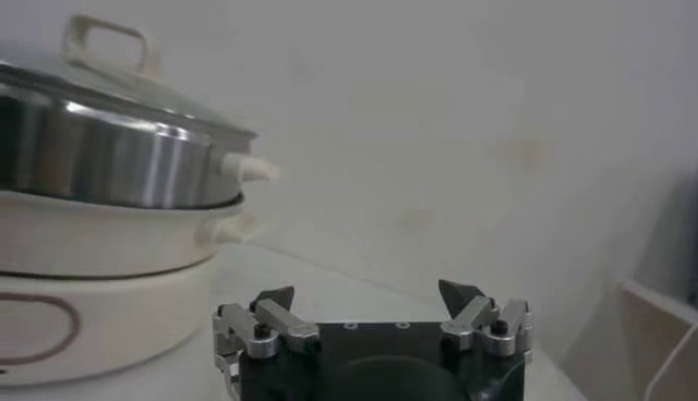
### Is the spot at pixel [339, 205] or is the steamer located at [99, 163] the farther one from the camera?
The spot at pixel [339, 205] is further.

